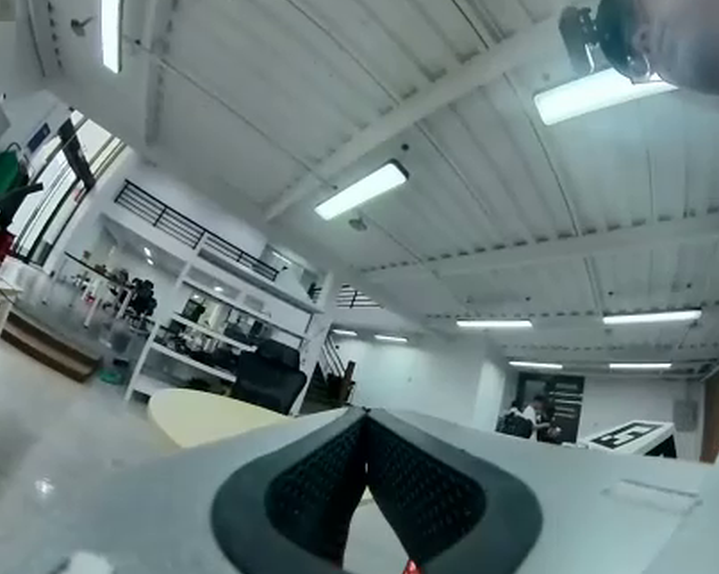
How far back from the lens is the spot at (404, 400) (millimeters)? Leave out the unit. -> 5648
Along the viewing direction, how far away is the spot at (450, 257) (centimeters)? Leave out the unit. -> 339.2
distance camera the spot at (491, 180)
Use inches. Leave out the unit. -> 81.9
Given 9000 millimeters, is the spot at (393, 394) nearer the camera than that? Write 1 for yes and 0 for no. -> 1
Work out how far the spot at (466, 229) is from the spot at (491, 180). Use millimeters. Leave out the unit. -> 766
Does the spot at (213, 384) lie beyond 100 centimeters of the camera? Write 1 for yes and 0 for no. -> 1
